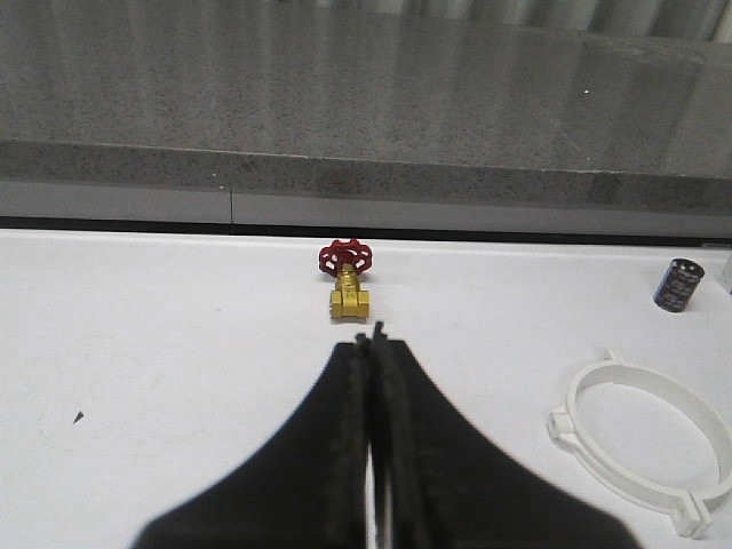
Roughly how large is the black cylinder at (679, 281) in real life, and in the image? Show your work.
Physical size ≈ 5.4 cm
Endpoints: (664, 309), (691, 261)
Size in pixels = sqrt((691 - 664)^2 + (309 - 261)^2) = 55 px
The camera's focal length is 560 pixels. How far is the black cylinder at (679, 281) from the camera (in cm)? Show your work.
Depth = focal length * physical size / size in pixels = 560 * 5.4 / 55 = 55.0 cm
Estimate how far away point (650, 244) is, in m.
0.664
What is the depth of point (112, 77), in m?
0.663
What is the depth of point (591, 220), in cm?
63.1
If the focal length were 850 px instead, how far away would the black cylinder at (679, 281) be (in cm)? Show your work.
Depth = focal length * physical size / size in pixels = 850 * 5.4 / 55 = 83.5 cm
